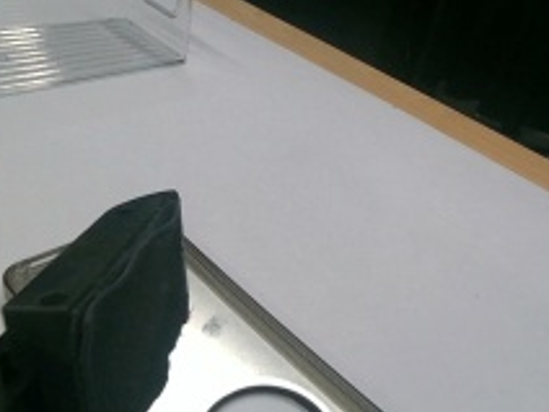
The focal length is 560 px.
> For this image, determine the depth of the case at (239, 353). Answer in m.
0.246
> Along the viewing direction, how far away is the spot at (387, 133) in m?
0.431
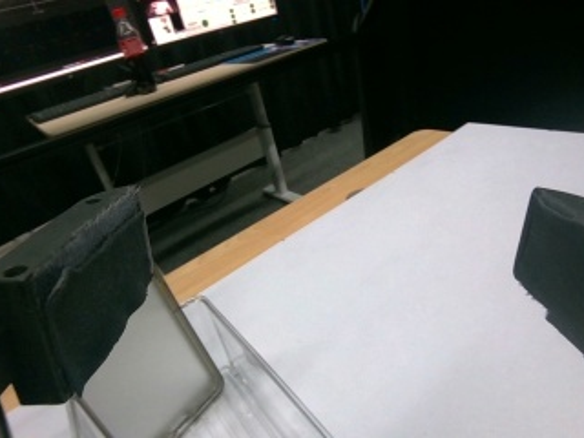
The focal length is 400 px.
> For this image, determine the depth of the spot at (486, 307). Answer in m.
0.311
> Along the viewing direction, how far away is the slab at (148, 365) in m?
0.264
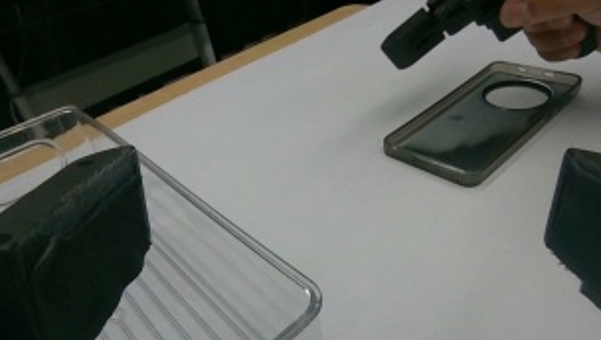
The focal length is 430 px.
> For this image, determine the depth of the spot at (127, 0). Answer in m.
1.861
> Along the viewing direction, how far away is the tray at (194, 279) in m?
0.246
